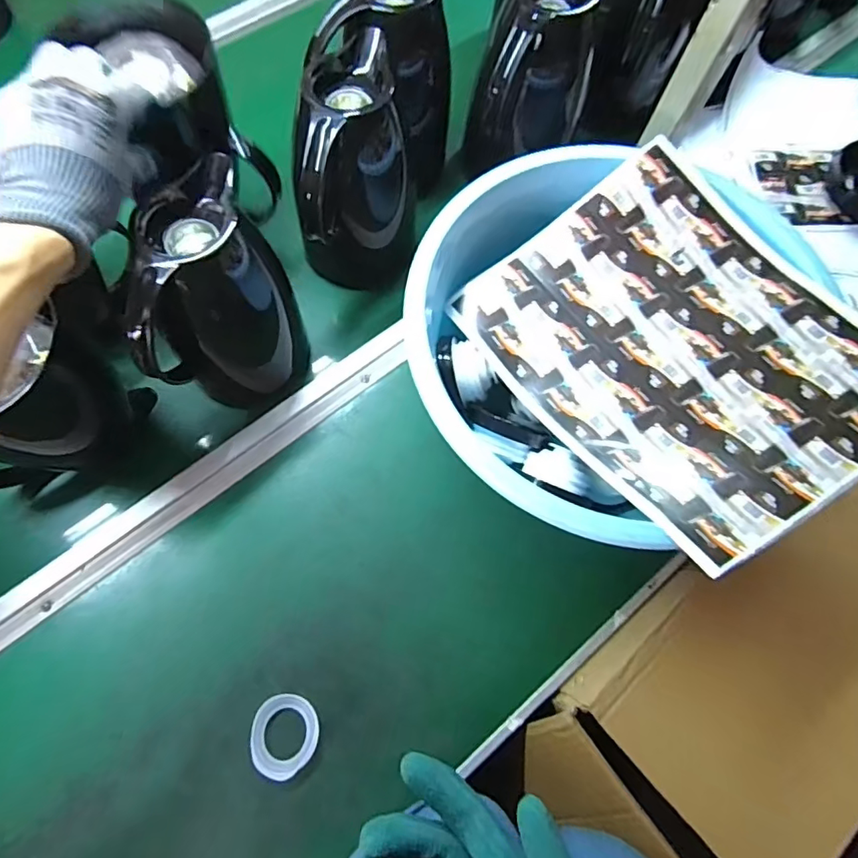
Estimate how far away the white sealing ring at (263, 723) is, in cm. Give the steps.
Edge pixels: (284, 693), (284, 783)
True size: about 7.6 cm
Apparent size = 783 - 693 = 90 px
Focal length: about 530 px
Depth = focal length * true size / apparent size = 530 * 7.6 / 90 = 44.8 cm
